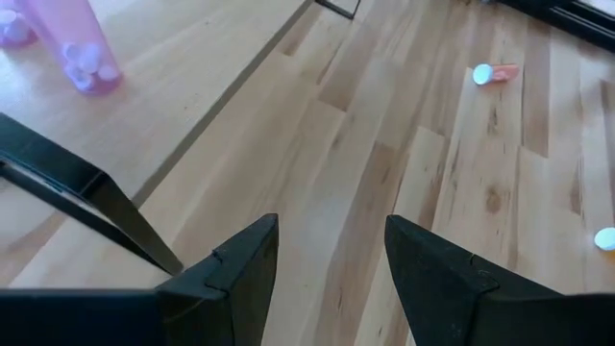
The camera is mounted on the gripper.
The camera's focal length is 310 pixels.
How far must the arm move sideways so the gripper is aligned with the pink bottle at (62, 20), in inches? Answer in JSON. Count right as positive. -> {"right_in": -4.2}
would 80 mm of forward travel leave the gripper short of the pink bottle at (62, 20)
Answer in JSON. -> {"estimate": false}
